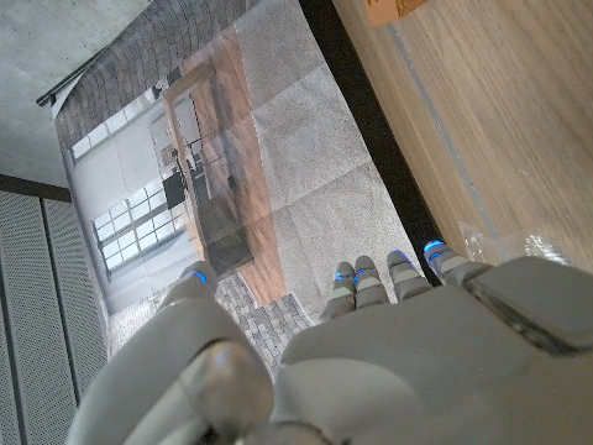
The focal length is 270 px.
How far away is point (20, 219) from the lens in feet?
4.11

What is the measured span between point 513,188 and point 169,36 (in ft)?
2.87

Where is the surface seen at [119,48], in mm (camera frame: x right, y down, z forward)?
(-522, -467, 829)

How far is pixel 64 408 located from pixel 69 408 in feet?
0.05

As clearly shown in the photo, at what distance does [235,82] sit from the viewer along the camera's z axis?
67.9 centimetres

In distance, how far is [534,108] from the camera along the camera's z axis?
0.17 meters

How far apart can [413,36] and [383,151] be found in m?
0.28

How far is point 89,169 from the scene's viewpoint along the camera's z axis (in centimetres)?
80.2

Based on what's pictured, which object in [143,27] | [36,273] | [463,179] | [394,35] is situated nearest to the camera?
[463,179]

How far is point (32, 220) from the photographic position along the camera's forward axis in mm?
1296

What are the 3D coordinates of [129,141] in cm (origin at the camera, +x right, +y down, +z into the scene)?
(-46.2, -20.4, 76.7)

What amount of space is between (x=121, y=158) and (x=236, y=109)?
1.203 ft

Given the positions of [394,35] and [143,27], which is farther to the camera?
[143,27]

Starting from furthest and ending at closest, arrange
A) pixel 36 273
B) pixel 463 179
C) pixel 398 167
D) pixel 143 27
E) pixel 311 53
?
1. pixel 36 273
2. pixel 143 27
3. pixel 311 53
4. pixel 398 167
5. pixel 463 179

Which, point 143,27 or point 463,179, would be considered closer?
point 463,179

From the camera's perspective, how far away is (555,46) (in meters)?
0.14

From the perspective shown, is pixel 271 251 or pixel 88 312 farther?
pixel 88 312

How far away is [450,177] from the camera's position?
35.9cm

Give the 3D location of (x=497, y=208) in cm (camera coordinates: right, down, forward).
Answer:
(19.4, -1.2, 26.5)

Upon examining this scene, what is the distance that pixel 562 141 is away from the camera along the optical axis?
16.0 cm

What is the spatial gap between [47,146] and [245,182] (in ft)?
3.85

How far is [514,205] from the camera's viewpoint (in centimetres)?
23.3

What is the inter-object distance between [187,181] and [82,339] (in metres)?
1.06
